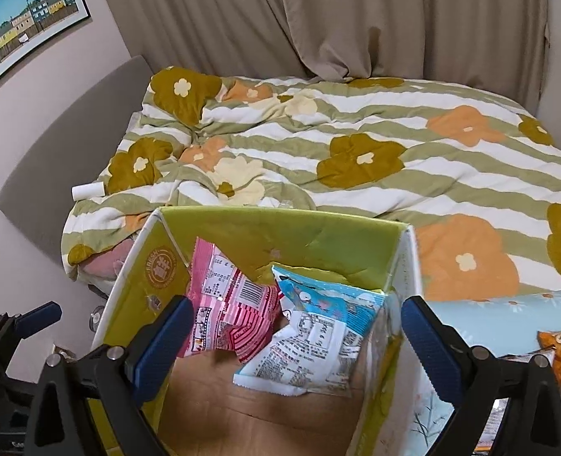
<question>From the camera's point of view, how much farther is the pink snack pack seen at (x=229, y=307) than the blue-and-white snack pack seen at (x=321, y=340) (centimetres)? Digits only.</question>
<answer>3.2</answer>
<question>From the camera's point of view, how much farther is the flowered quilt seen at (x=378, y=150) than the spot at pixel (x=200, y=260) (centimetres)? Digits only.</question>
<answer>40.8</answer>
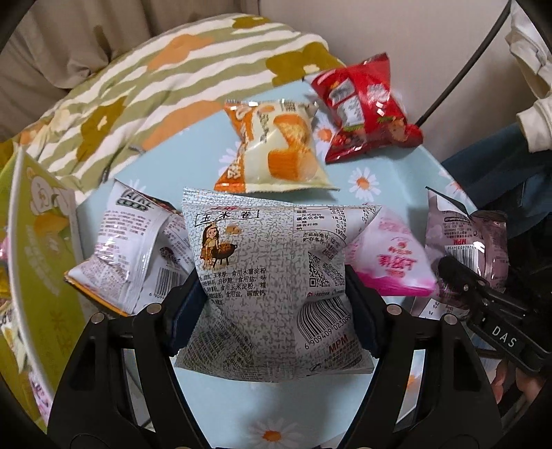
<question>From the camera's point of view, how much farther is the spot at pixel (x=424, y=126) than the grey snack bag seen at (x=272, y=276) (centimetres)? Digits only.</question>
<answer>52.2</answer>
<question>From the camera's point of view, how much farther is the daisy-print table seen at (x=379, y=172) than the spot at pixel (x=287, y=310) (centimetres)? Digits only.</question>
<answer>13.1</answer>
